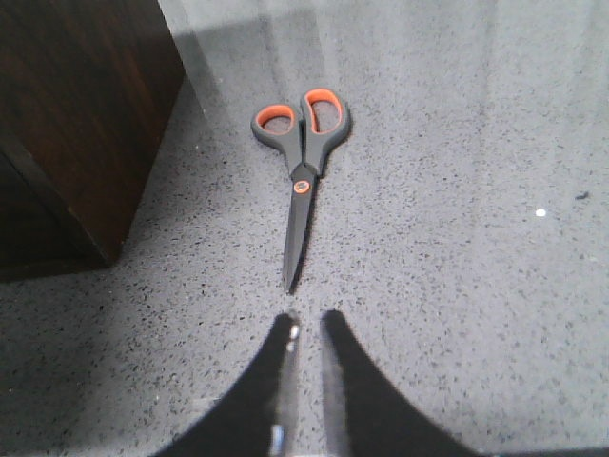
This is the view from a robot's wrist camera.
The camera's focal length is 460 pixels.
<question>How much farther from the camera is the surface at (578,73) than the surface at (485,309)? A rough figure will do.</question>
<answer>It's 121 mm deeper.</answer>
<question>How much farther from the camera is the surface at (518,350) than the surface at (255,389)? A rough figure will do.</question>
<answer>It's 127 mm deeper.</answer>
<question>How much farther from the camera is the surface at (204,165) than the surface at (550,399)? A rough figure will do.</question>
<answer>It's 163 mm deeper.</answer>
